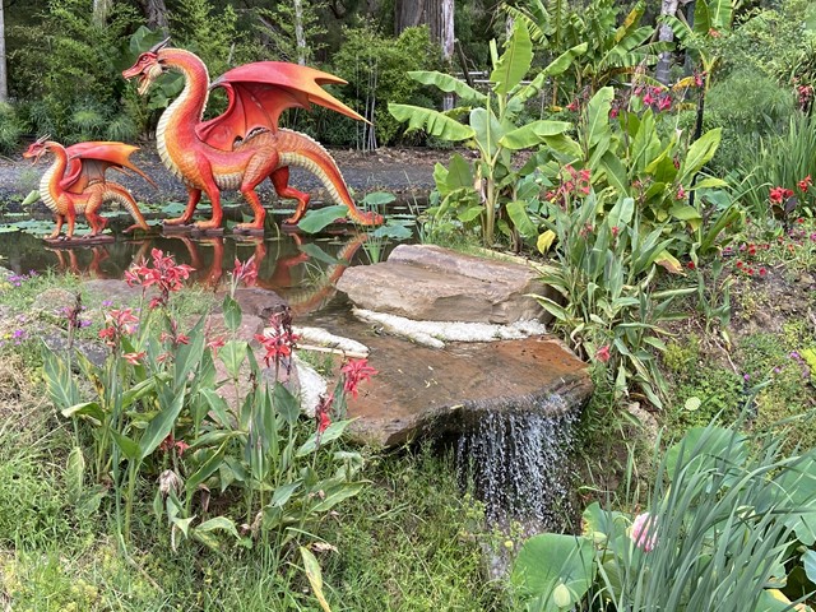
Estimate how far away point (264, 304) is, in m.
4.434
